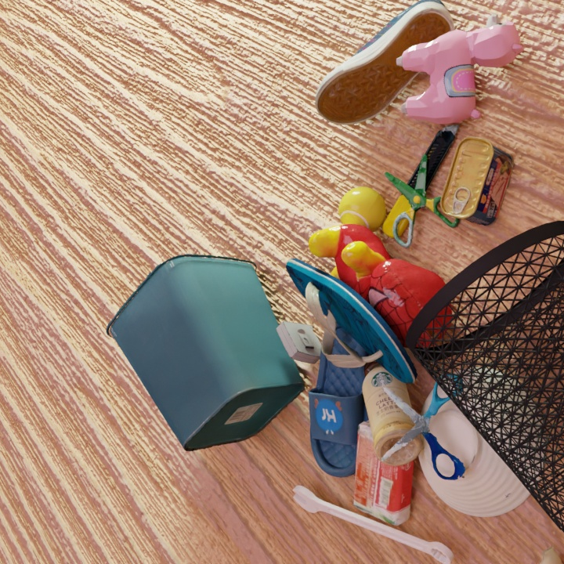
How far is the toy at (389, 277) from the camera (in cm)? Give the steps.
Opposite edges: (327, 227), (440, 339)
True size across the line of sight ~ 20.2 cm
Apparent size = sqrt((440 - 327)**2 + (339 - 227)**2) = 159 px
Focal length ~ 720 px
Depth = focal length * true size / apparent size = 720 * 20.2 / 159 = 91.5 cm
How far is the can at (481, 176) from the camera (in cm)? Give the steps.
Opposite edges: (486, 139), (460, 219)
True size across the line of sight ~ 10.3 cm
Apparent size = sqrt((486 - 460)**2 + (219 - 139)**2) = 84 px
Depth = focal length * true size / apparent size = 720 * 10.3 / 84 = 88.3 cm
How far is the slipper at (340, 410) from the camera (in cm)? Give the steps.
Opposite edges: (339, 327), (339, 476)
True size across the line of sight ~ 20.3 cm
Apparent size = 476 - 327 = 149 px
Depth = focal length * true size / apparent size = 720 * 20.3 / 149 = 98.1 cm
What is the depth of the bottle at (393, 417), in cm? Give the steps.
Opposite edges: (376, 366), (403, 464)
True size across the line of sight ~ 12.6 cm
Apparent size = sqrt((403 - 376)**2 + (464 - 366)**2) = 102 px
Depth = focal length * true size / apparent size = 720 * 12.6 / 102 = 88.9 cm
